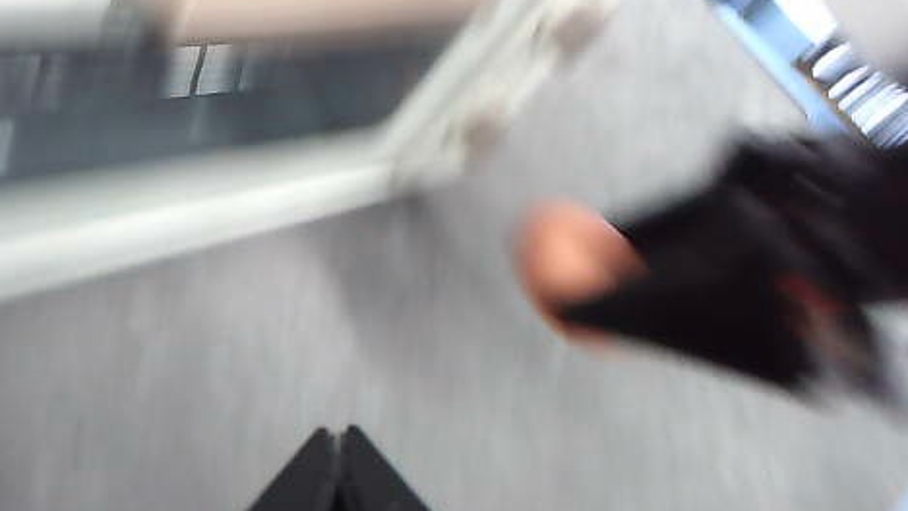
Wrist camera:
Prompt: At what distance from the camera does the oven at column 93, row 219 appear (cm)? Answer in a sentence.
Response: It's about 35.6 cm away.

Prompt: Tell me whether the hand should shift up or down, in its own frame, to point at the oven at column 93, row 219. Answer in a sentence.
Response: It's down in the gripper's frame.

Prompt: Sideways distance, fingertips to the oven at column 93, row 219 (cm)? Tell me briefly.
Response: 10.1 cm left or so.

